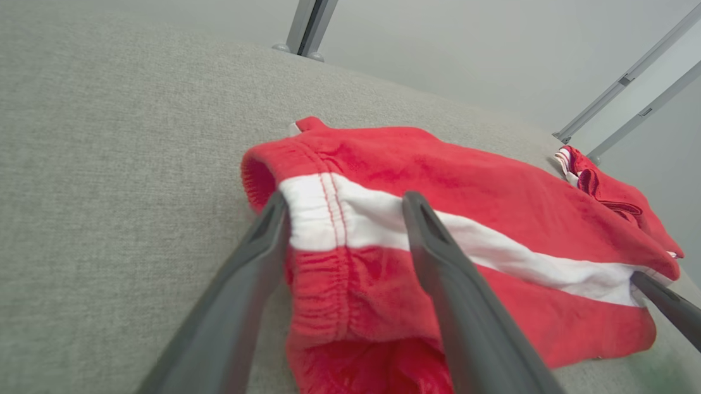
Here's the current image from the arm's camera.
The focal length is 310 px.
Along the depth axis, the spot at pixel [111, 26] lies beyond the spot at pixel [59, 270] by 115 millimetres.
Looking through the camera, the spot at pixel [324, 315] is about 109 millimetres away.
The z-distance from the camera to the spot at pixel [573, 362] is 193 millimetres.
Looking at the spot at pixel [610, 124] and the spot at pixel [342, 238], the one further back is the spot at pixel [610, 124].
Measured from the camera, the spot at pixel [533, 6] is 684 millimetres away.
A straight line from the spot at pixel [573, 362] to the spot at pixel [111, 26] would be 406 millimetres long.
